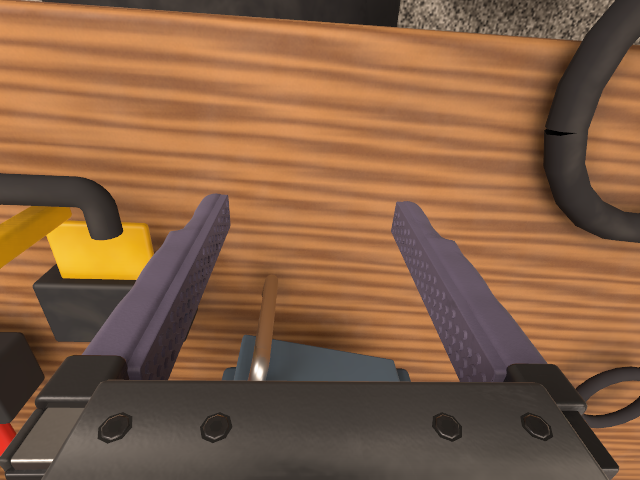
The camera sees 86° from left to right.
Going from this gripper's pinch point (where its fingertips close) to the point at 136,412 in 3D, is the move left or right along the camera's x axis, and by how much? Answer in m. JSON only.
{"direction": "left", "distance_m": 0.026}

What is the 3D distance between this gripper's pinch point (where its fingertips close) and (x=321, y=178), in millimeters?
228

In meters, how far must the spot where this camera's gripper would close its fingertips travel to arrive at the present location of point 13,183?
0.191

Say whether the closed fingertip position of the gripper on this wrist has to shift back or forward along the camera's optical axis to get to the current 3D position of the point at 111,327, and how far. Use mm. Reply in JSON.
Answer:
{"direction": "back", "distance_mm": 84}

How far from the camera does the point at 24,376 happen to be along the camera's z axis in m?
0.437

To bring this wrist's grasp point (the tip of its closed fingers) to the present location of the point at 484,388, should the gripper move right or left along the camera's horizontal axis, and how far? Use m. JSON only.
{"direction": "right", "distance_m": 0.034}

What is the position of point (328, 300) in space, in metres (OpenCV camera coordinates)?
(0.012, 0.084, 0.476)

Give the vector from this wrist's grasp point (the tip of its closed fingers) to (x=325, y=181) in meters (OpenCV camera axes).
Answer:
(0.010, -0.054, 0.223)

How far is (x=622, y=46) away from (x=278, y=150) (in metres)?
0.326

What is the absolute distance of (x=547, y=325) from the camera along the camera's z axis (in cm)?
51.7

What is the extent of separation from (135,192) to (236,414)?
39.4 cm

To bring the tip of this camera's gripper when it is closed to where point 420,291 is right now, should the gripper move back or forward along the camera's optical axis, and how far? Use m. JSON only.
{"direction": "back", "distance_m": 0.038}

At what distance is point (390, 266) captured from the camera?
45.2 centimetres

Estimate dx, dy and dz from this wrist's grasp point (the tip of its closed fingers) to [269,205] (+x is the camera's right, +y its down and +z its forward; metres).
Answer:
(-0.056, -0.027, 0.234)

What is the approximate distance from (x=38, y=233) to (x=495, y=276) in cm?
49.6

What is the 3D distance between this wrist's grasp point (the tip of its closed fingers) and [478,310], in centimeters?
9.2

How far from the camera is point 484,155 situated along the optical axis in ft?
1.256

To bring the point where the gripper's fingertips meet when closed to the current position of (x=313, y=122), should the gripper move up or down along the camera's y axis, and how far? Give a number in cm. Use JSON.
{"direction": "up", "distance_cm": 11.0}

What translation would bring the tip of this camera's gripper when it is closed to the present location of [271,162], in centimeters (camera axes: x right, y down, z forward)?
(-5.0, -7.2, 20.9)

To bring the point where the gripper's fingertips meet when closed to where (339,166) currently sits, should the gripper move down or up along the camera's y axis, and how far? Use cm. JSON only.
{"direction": "up", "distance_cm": 6.9}
